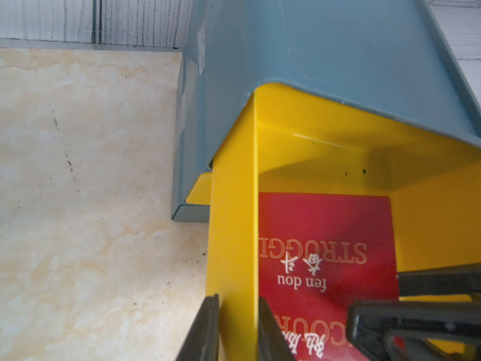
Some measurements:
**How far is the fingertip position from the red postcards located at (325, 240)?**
Approximately 0.073 m

